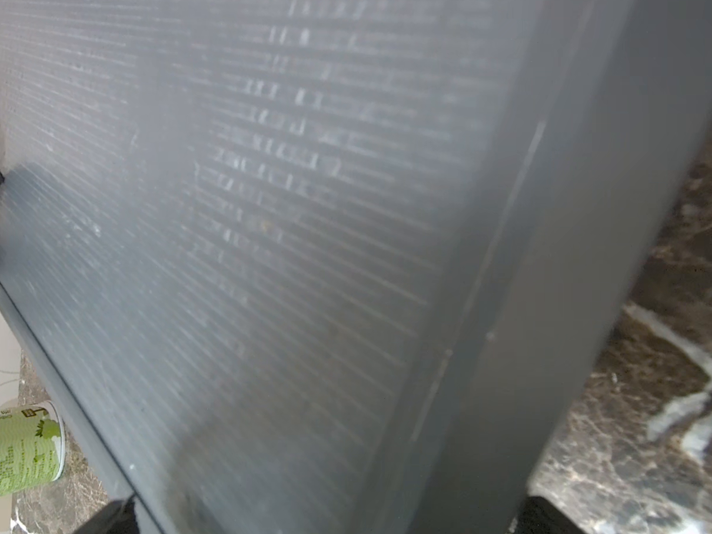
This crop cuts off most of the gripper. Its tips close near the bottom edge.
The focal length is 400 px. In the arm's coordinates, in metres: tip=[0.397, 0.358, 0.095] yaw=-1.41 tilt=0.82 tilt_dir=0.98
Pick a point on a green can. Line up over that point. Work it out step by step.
Green can: pixel (12, 440)
Going straight down, the gripper lands at: (327, 520)
Gap right in the image ≈ -0.386 m
Gap up in the image ≈ -0.056 m (measured in the arm's xy plane; from this camera angle, the point appears above the landing spot)
Image right, in the arm's axes = (cos(yaw), sin(yaw)) = (cos(-1.41), sin(-1.41)) = (0.160, -0.987)
Image up, in the arm's axes = (-sin(yaw), cos(yaw)) = (0.987, 0.160)
Move = gap right × image right + gap up × image up = -0.386 × (0.160, -0.987) + (-0.056) × (0.987, 0.160) = (-0.117, 0.372) m
Goal = tip + move = (0.397, 0.358) + (-0.117, 0.372) = (0.280, 0.730) m
Distance to move = √((-0.117)² + 0.372²) = 0.390 m
Already lined up (within 0.02 m)? 0.390 ≥ 0.02, so no
